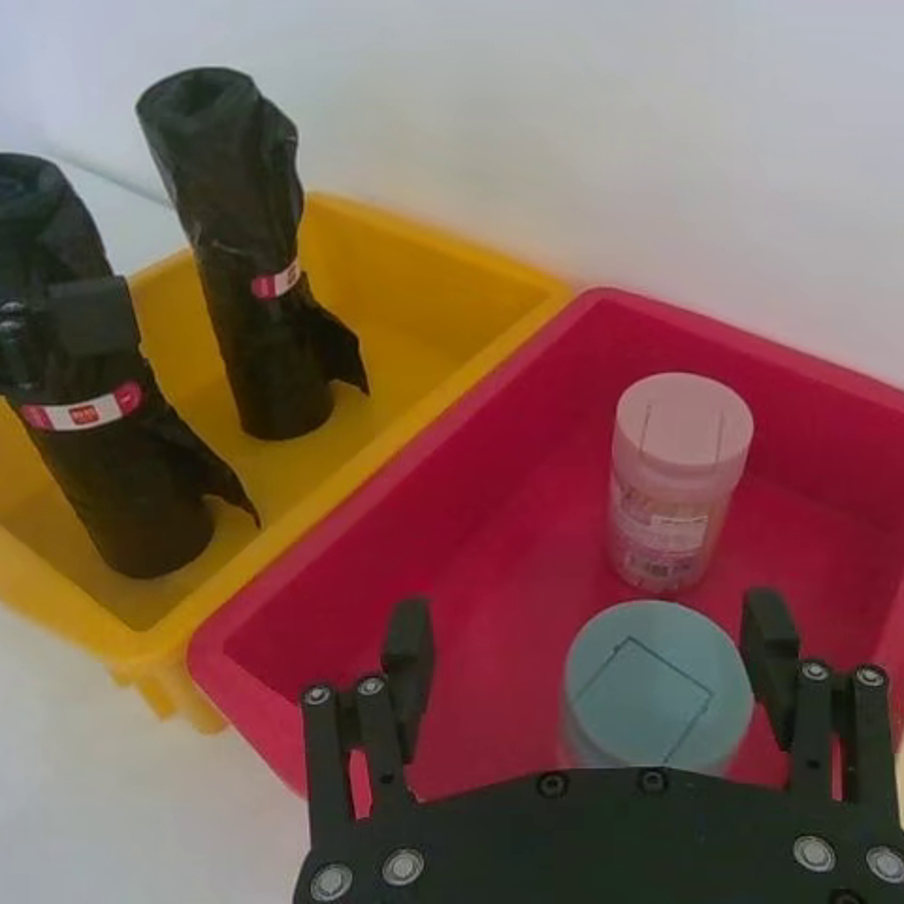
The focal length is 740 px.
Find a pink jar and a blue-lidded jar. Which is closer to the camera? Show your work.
Pink jar: pixel (677, 483), depth ≈ 25.8 cm
Blue-lidded jar: pixel (648, 697), depth ≈ 18.8 cm
Comparison: 18.8 < 25.8
Answer: blue-lidded jar
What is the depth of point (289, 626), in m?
0.234
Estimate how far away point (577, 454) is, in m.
0.361
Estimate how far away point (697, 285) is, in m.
0.337
